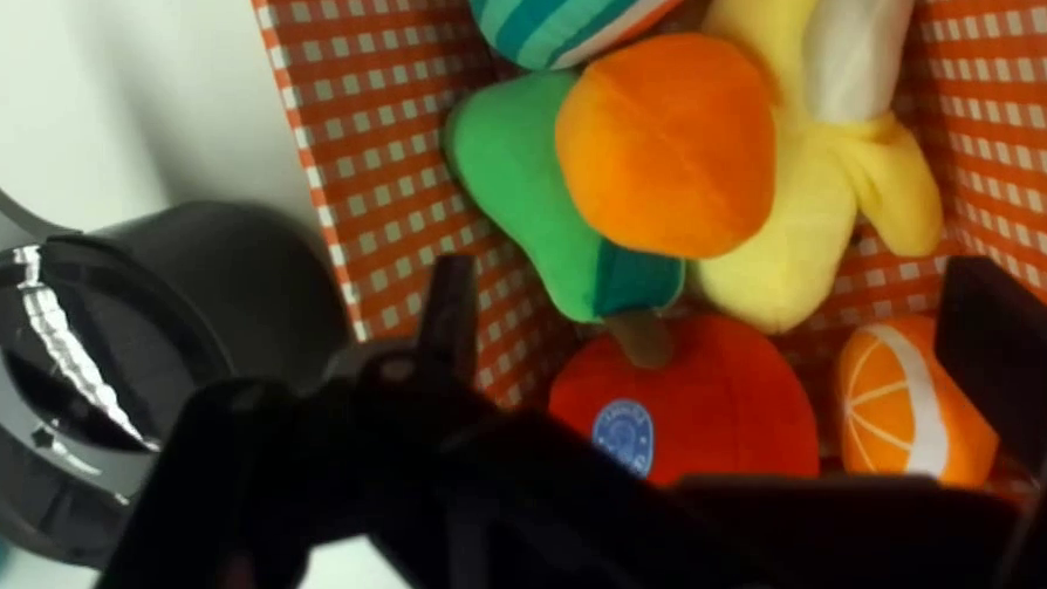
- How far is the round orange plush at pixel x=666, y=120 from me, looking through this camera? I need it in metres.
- around 0.195 m
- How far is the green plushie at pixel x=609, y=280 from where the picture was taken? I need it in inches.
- around 9.2 in
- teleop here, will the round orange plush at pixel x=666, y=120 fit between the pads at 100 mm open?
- yes
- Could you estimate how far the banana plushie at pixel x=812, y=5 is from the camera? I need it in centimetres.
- around 20.8 cm
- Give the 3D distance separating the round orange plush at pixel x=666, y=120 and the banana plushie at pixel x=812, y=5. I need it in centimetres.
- around 4.9 cm
